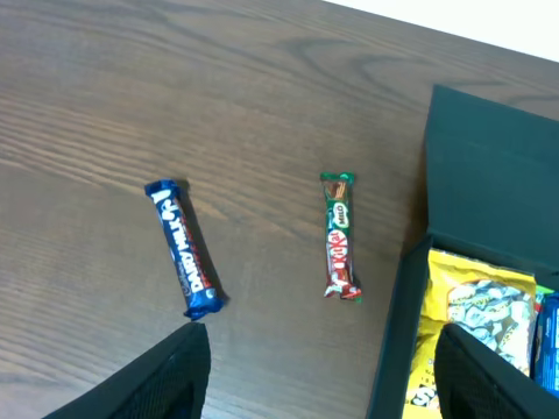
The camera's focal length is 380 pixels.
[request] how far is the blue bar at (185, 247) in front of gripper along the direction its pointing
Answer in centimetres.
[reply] 23.2 cm
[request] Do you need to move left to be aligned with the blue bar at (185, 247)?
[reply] yes
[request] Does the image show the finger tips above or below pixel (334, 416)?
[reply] above
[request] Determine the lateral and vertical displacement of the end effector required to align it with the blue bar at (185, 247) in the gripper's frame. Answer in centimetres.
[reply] left 12.5 cm / down 11.5 cm
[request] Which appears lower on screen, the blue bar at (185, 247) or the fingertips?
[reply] the fingertips
